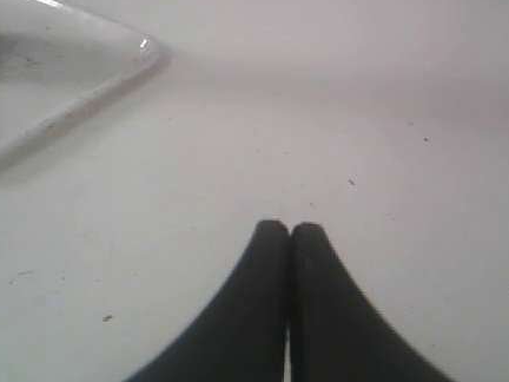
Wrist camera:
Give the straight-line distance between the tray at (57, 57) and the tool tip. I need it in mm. 377
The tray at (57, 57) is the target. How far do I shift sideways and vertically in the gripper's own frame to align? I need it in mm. 173 left / 44 down
